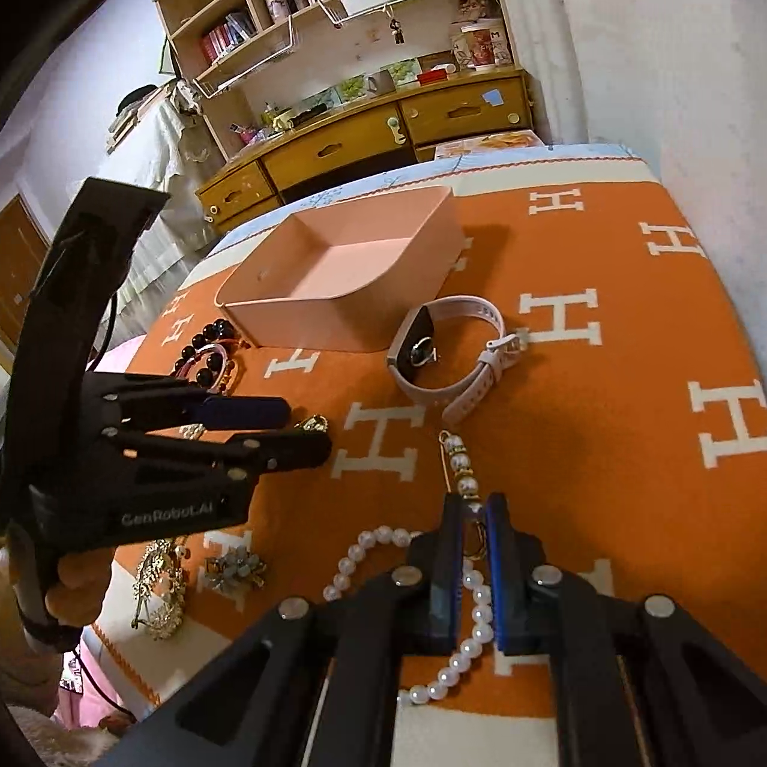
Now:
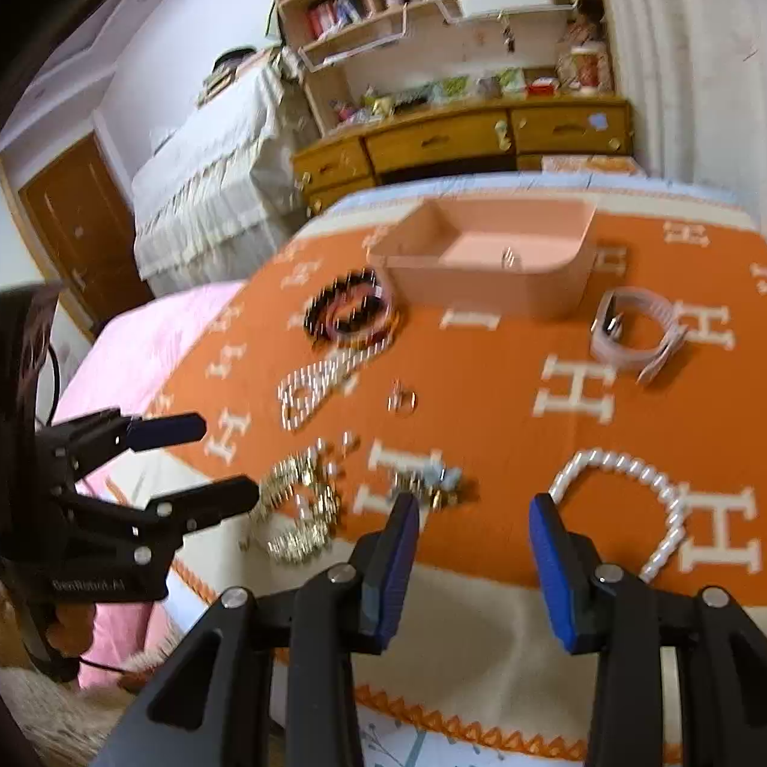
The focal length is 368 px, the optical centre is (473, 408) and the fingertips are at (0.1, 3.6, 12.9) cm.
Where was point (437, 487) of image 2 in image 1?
[237, 576]
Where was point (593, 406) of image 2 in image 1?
[392, 461]
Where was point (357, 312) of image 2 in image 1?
[202, 372]
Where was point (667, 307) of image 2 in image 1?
[497, 308]
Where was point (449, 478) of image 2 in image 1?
[246, 567]
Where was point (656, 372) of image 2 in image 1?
[473, 403]
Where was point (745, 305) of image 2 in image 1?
[621, 281]
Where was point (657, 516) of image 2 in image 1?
[461, 606]
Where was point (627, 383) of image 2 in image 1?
[437, 423]
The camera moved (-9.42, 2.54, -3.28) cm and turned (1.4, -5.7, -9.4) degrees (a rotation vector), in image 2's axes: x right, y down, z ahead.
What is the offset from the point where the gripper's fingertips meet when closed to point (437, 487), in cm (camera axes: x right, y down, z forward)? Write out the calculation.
Same point in image 1: (237, 576)
Lens distortion: too large to triangulate
Depth by eye ~ 18.7 cm
Right of the camera = (x - centre x) * depth / focal length = (437 - 473) * 18.7 / 368 = -1.8 cm
Down from the camera = (y - centre y) * depth / focal length = (487 - 408) * 18.7 / 368 = 4.0 cm
From the fingertips = (right, down, depth) - fingertips = (-1.8, 4.0, 18.7) - (0.1, 3.6, 12.9) = (-1.9, 0.4, 5.8) cm
Between the fingers? no
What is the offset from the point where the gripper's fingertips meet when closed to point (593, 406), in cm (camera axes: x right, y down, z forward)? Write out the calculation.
Same point in image 1: (392, 461)
Lens distortion: small
Corrected for the turn = (392, 461) rotated by (-1.4, 5.7, 9.4) degrees = (421, 458)
Disparity in x = 421 - 593 = -172 px
Pixels from centre = 421 - 473 = -52 px
Depth = (focal length * move right - pixels from centre * move ahead) / disparity = (368 * (-9.42) - (-52) * (-3.28)) / (-172) = (-3466.56 - 170.56) / (-172) = -3637.12 / (-172) = 21.1 cm
Right of the camera ~ 7.2 cm
Down from the camera ~ -0.1 cm
From the fingertips = (right, down, depth) - fingertips = (7.2, -0.1, 21.1) - (0.1, 3.6, 12.9) = (7.1, -3.7, 8.2) cm
Between the fingers? no
